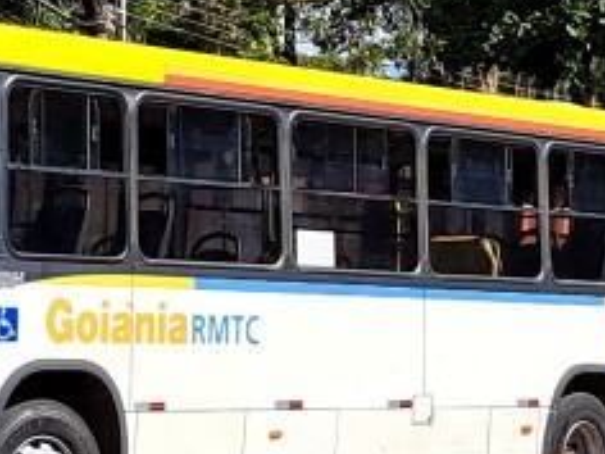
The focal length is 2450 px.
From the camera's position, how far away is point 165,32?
50269 millimetres

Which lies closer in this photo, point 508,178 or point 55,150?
point 55,150

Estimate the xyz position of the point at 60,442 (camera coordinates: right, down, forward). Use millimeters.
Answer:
(-1450, 1293, 14604)

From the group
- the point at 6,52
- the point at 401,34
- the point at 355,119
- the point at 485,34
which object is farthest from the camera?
the point at 401,34

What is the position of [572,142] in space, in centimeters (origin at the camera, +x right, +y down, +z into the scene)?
(209, -65, 1918)

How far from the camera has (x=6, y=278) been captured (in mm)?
14185

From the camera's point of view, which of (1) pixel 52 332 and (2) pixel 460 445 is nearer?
(1) pixel 52 332

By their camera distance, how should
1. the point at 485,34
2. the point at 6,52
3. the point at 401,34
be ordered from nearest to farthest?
the point at 6,52 → the point at 485,34 → the point at 401,34

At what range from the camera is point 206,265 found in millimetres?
15672

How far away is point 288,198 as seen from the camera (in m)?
16.3

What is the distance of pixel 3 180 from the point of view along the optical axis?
1425 cm

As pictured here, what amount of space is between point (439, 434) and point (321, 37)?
34.0m

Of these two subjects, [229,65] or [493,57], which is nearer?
[229,65]

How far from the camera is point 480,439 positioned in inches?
712

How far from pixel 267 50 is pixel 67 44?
33.4 m

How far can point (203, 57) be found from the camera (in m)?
15.8

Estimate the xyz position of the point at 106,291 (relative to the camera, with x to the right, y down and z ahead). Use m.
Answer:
(-1.19, 0.39, 14.87)

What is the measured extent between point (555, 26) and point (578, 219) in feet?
33.2

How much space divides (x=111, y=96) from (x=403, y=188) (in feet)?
10.1

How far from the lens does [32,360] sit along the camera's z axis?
1436 centimetres

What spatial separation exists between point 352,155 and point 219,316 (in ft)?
6.16

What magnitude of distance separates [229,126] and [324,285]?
1.42 meters

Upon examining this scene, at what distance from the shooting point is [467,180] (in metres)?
18.1
